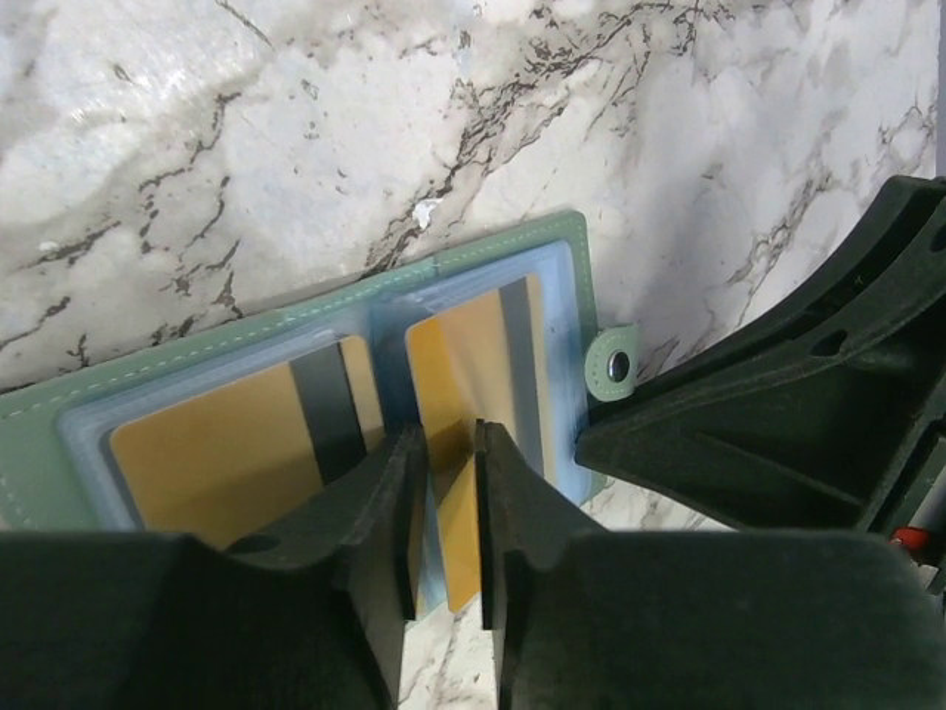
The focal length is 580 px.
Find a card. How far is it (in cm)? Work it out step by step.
Pixel: (218, 465)
Endpoints: (133, 501), (378, 406)
Apparent size = √((378 − 133)² + (501 − 406)²) = 263 px
Physical size ≈ 5.4 cm
Depth = focal length × physical size / apparent size = 580 × 5.4 / 263 = 11.9 cm
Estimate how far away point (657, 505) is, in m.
0.25
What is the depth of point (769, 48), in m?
0.23
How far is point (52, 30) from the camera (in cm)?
9.8
